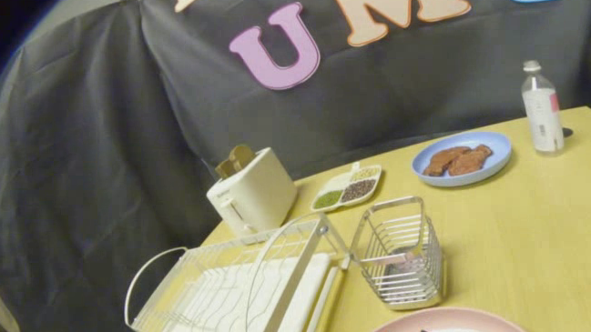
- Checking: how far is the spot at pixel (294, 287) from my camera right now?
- 12.3 inches
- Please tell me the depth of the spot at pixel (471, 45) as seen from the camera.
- 24.7 inches
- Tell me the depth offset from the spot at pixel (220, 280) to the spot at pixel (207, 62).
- 17.0 inches
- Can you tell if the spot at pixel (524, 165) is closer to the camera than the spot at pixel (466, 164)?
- Yep
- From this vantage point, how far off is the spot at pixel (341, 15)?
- 30.2 inches
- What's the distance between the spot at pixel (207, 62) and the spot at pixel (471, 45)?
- 34.6 inches
